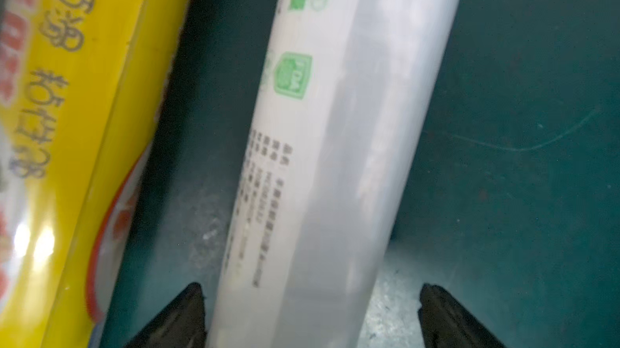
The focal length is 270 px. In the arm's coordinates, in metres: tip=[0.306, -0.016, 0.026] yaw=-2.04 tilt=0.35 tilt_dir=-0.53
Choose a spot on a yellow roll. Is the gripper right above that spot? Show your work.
Yellow roll: pixel (64, 127)
Going straight down, the gripper lands at: (316, 275)
Gap right in the picture ≈ -0.065 m
Gap up in the picture ≈ 0.060 m
Picture right, in the arm's axes = (cos(yaw), sin(yaw)) = (cos(-2.04), sin(-2.04)) = (-0.452, -0.892)
Picture up, in the arm's axes = (-sin(yaw), cos(yaw)) = (0.892, -0.452)
Move = gap right × picture right + gap up × picture up = -0.065 × (-0.452, -0.892) + 0.060 × (0.892, -0.452) = (0.083, 0.031) m
Target = tip + move = (0.306, -0.016) + (0.083, 0.031) = (0.389, 0.015) m
Length of the move = √(0.083² + 0.031²) = 0.089 m
Lined up (within 0.02 m)? 0.089 ≥ 0.02, so no
